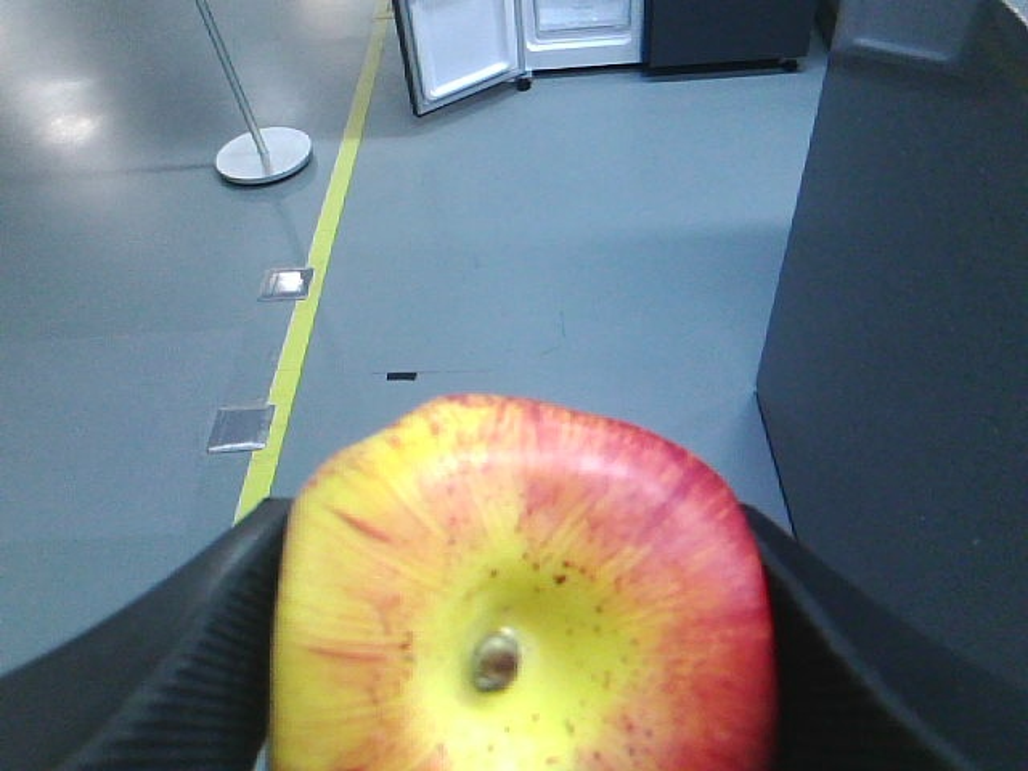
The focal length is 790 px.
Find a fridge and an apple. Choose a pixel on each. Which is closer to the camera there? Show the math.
Fridge: at (466, 47), depth ≈ 226.3 cm
Apple: at (522, 585), depth ≈ 9.3 cm
Comparison: 9.3 < 226.3
Closer to the camera: apple
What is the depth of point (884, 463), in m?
0.958
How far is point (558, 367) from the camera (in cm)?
164.0
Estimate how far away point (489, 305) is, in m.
1.787
